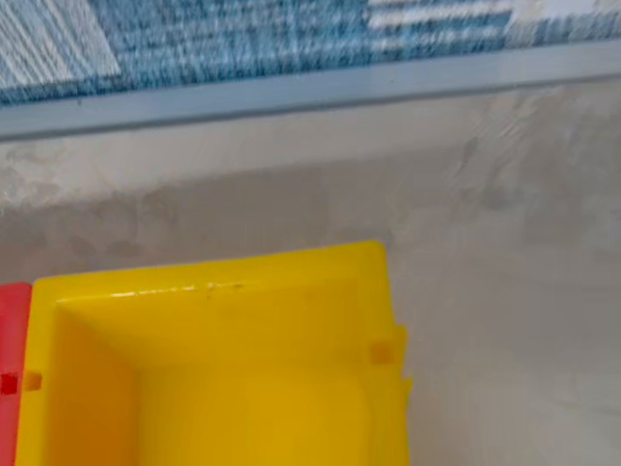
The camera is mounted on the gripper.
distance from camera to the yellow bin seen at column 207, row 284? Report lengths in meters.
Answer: Close to 0.189 meters.
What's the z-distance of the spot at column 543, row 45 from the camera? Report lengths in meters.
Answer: Estimated at 0.340 meters.
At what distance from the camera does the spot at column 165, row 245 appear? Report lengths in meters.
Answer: The spot at column 165, row 245 sits about 0.287 meters away.
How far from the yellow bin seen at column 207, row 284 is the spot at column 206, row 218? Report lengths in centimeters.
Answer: Around 10.6 centimeters, point to point.
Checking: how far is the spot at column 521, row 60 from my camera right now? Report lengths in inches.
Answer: 13.0 inches from the camera.
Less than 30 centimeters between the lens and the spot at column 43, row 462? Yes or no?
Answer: Yes.
